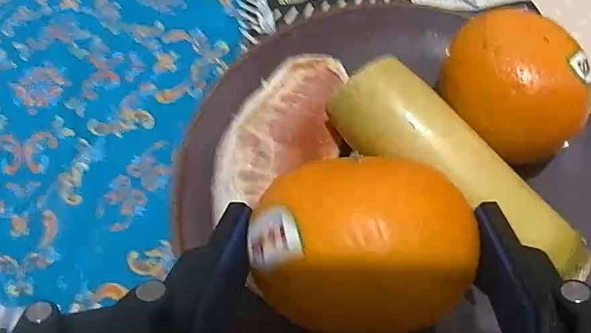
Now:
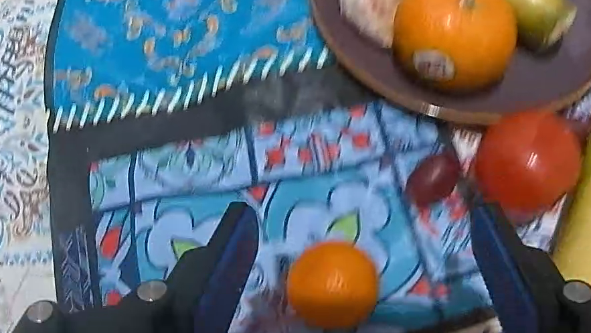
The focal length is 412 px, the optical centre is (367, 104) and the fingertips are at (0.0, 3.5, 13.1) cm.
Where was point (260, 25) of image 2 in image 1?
[107, 242]
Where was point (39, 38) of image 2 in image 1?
out of view
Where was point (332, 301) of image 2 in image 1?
out of view
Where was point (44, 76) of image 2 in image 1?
out of view
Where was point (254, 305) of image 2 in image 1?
out of view
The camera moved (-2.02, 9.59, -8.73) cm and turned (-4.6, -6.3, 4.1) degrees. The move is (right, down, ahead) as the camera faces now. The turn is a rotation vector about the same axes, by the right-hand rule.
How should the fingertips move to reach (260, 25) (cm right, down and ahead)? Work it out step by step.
Same point in image 1: (107, 242)
Lens distortion: too large to triangulate
Depth by eye ~ 23.4 cm
Right of the camera ~ -6.3 cm
Down from the camera ~ -4.6 cm
Offset = (right, down, depth) - fingertips = (-6.3, -4.6, 23.4) - (0.0, 3.5, 13.1) = (-6.3, -8.1, 10.3) cm
Between the fingers? no
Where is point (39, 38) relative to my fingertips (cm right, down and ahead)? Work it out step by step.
Same point in image 1: out of view, so can't triangulate
Depth by eye ~ 20.5 cm
Right of the camera ~ -21.6 cm
Down from the camera ~ -4.3 cm
Offset = (right, down, depth) - fingertips = (-21.6, -4.3, 20.5) - (0.0, 3.5, 13.1) = (-21.6, -7.8, 7.4) cm
Between the fingers? no
